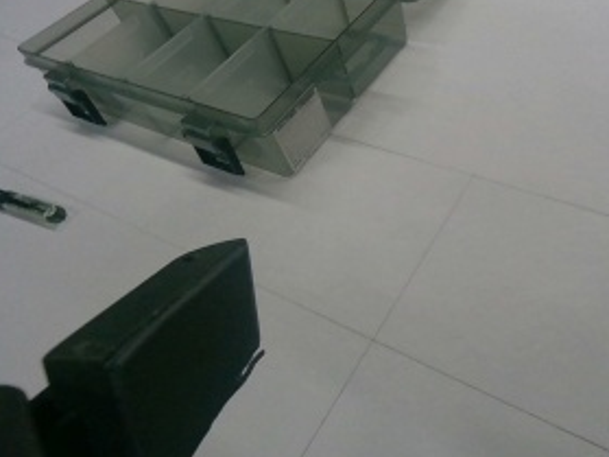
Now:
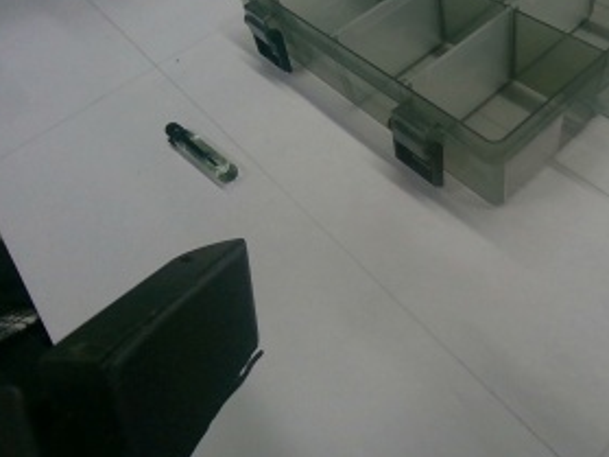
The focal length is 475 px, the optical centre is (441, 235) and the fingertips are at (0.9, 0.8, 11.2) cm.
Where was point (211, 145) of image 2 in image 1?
[35, 198]
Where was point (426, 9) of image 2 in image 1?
[209, 48]
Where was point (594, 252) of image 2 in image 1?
[368, 188]
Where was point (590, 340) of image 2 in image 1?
[371, 247]
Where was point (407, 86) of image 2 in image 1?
[187, 99]
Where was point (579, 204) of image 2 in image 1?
[353, 158]
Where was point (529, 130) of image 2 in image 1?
[285, 106]
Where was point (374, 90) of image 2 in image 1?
[167, 113]
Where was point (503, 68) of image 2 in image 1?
[279, 77]
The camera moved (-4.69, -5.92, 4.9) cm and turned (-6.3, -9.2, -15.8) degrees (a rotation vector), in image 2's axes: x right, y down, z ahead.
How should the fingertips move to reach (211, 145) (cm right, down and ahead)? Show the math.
In image 1: (35, 198)
Lens distortion: small
With the camera's turn undone = (35, 198) rotated by (6.3, 9.2, 15.8) degrees = (172, 62)
Parallax in y = 62 - 145 = -83 px
Pixels from centre = 62 - 235 = -173 px
Depth = (focal length × move down - pixels from centre × move ahead) / parallax = (475 × (-5.92) - (-173) × 4.9) / (-83) = (-2812 - (-847.7)) / (-83) = -1964.3 / (-83) = 23.7 cm
Right of the camera = (x - centre x) × depth / focal length = (211 - 441) × 23.7 / 475 = -11.5 cm
Down from the camera = (y - centre y) × depth / focal length = (145 - 235) × 23.7 / 475 = -4.5 cm
Offset = (right, down, depth) - fingertips = (-11.5, -4.5, 23.7) - (0.9, 0.8, 11.2) = (-12.4, -5.3, 12.5) cm
Would closing now pinch that exact spot? no
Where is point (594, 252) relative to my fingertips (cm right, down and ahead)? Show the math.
In image 1: (368, 188)
Lens distortion: small
With the camera's turn undone = (368, 188) rotated by (6.3, 9.2, 15.8) degrees = (466, 128)
Parallax in x = 466 - 594 = -128 px
Pixels from centre = 466 - 441 = 25 px
Depth = (focal length × move right - pixels from centre × move ahead) / parallax = (475 × (-4.69) - 25 × 4.9) / (-128) = (-2227.75 - 122.5) / (-128) = -2350.25 / (-128) = 18.4 cm
Right of the camera = (x - centre x) × depth / focal length = (594 - 441) × 18.4 / 475 = 5.9 cm
Down from the camera = (y - centre y) × depth / focal length = (252 - 235) × 18.4 / 475 = 0.7 cm
Offset = (right, down, depth) - fingertips = (5.9, 0.7, 18.4) - (0.9, 0.8, 11.2) = (5.0, -0.1, 7.2) cm
Would closing now pinch that exact spot? no
